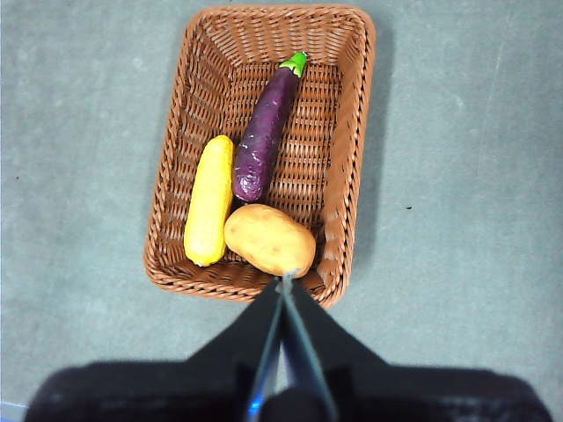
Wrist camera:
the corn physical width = 38 mm
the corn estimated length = 131 mm
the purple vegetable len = 152 mm
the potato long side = 86 mm
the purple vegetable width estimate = 33 mm
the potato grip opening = 54 mm
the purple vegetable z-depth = 378 mm
